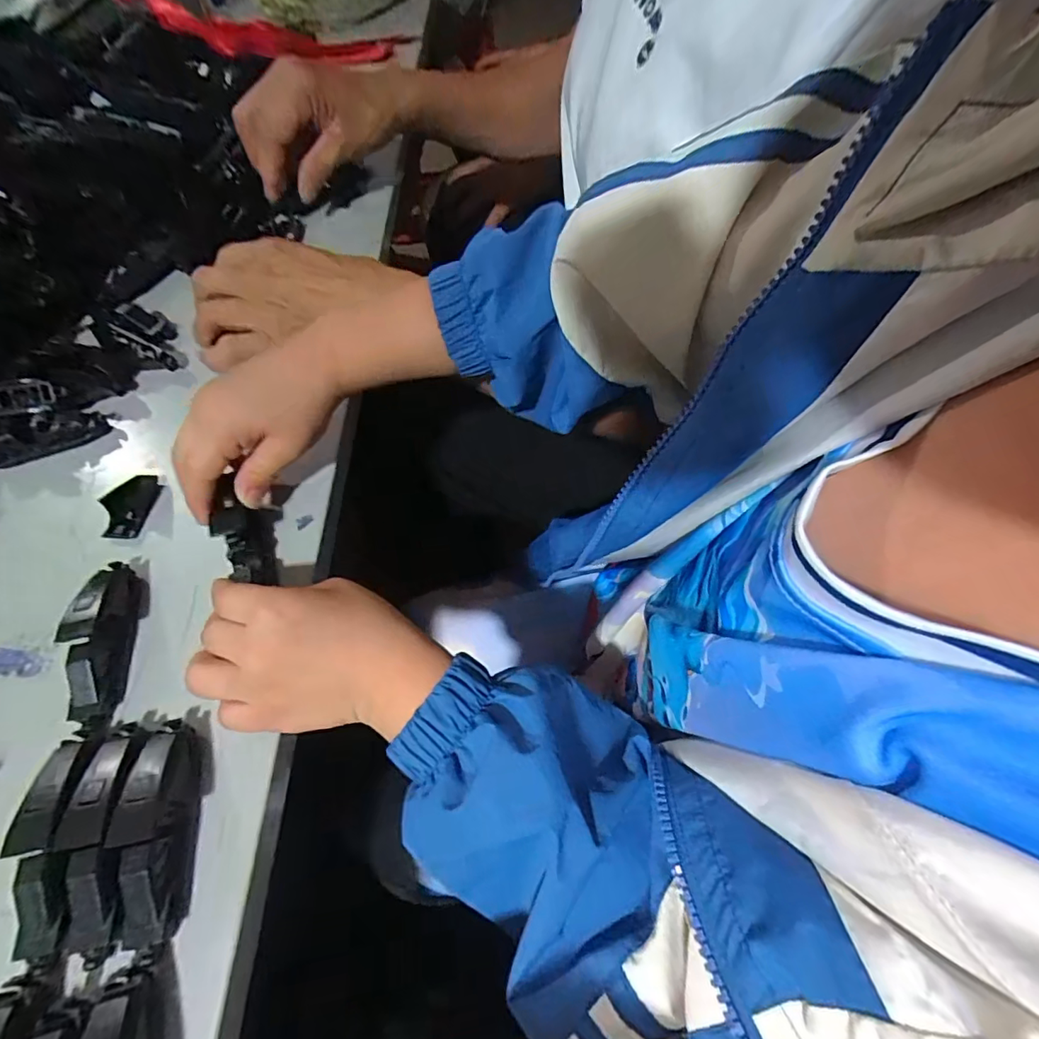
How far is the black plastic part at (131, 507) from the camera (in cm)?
29.2
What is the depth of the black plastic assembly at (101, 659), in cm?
24.3
